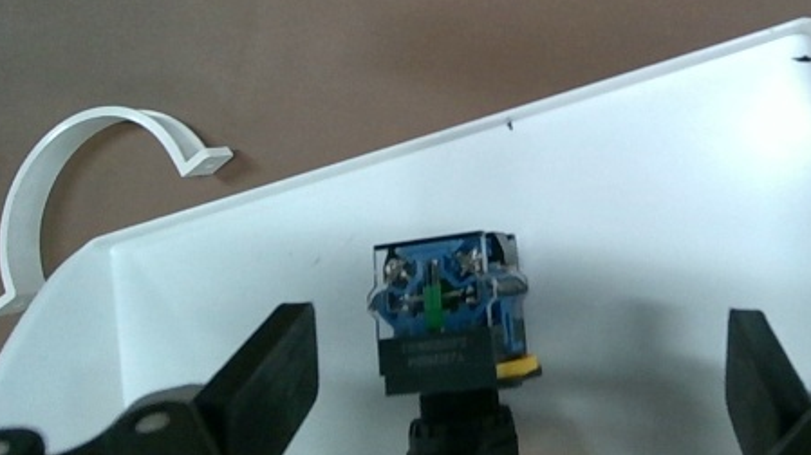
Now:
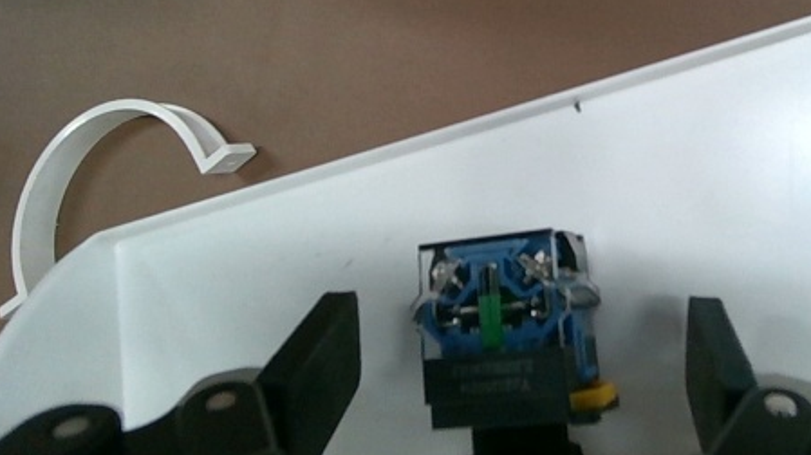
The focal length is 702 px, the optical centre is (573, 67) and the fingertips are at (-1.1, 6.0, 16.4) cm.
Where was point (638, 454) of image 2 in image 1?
[556, 411]
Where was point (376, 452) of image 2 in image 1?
[345, 420]
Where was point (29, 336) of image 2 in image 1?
[39, 330]
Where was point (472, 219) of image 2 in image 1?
[421, 221]
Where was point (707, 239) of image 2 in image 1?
[616, 236]
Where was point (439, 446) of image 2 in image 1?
[394, 408]
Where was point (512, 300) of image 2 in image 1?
[450, 290]
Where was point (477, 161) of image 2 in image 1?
[426, 172]
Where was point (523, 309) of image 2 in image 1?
[459, 296]
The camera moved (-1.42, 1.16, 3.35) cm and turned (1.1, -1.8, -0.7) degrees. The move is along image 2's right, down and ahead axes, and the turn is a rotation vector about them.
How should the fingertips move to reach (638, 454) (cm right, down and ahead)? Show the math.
In image 1: (556, 411)
Lens distortion: small
With the camera's turn undone = (556, 411) rotated by (-1.1, 1.8, 0.7) degrees = (574, 428)
Parallax in x = 574 − 638 = -64 px
Pixels from centre = 574 − 573 = 1 px
Depth = (focal length × move right − pixels from centre × move ahead) / parallax = (702 × (-1.42) − 1 × 3.35) / (-64) = (-996.84 − 3.35) / (-64) = -1000.19 / (-64) = 15.6 cm
Right of the camera = (x − centre x) × depth / focal length = (638 − 573) × 15.6 / 702 = 1.4 cm
Down from the camera = (y − centre y) × depth / focal length = (454 − 67) × 15.6 / 702 = 8.6 cm
Offset = (right, down, depth) − fingertips = (1.4, 8.6, 15.6) − (-1.1, 6.0, 16.4) = (2.5, 2.6, -0.8) cm
Between the fingers? no
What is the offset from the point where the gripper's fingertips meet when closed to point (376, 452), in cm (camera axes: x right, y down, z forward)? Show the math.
In image 1: (345, 420)
Lens distortion: small
With the camera's turn undone = (345, 420) rotated by (-1.1, 1.8, 0.7) degrees = (363, 431)
Parallax in y = 431 − 452 = -21 px
Pixels from centre = 431 − 67 = 364 px
Depth = (focal length × move down − pixels from centre × move ahead) / parallax = (702 × 1.16 − 364 × 3.35) / (-21) = (814.32 − 1219.4) / (-21) = -405.08 / (-21) = 19.3 cm
Right of the camera = (x − centre x) × depth / focal length = (376 − 573) × 19.3 / 702 = -5.4 cm
Down from the camera = (y − centre y) × depth / focal length = (452 − 67) × 19.3 / 702 = 10.6 cm
Offset = (right, down, depth) − fingertips = (-5.4, 10.6, 19.3) − (-1.1, 6.0, 16.4) = (-4.3, 4.6, 2.9) cm
Between the fingers? no
